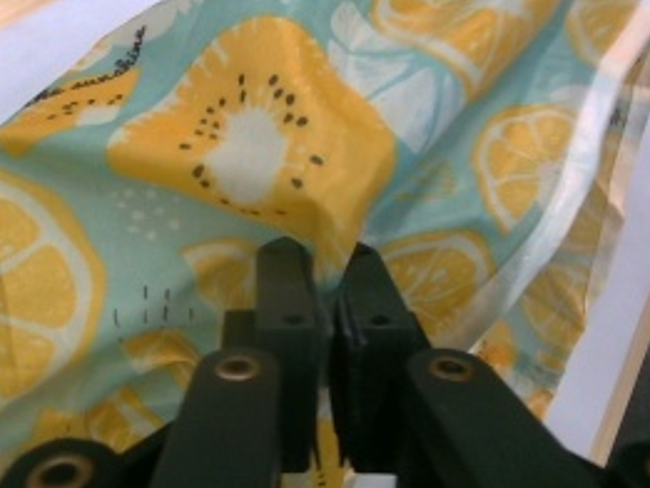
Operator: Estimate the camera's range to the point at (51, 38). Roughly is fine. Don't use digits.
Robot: Thirty-eight centimetres
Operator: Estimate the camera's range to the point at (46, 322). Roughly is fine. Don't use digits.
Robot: Eleven centimetres
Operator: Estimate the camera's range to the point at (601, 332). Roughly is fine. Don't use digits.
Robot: Forty-two centimetres
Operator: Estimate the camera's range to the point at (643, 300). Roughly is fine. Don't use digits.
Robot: Forty-five centimetres
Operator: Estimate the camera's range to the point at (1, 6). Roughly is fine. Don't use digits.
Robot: Thirty-eight centimetres
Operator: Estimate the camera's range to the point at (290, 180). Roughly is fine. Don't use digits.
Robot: Ten centimetres
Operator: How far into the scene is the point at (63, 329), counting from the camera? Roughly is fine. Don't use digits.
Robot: Eleven centimetres
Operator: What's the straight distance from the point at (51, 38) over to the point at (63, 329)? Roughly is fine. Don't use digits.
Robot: Thirty-six centimetres
